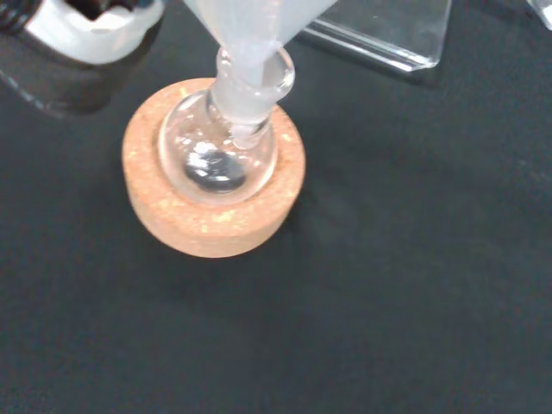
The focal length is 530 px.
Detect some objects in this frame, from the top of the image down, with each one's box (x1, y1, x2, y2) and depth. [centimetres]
- clear plastic tray: [304, 0, 452, 72], 31.1 cm
- round-bottom glass flask: [159, 49, 295, 205], 20.9 cm

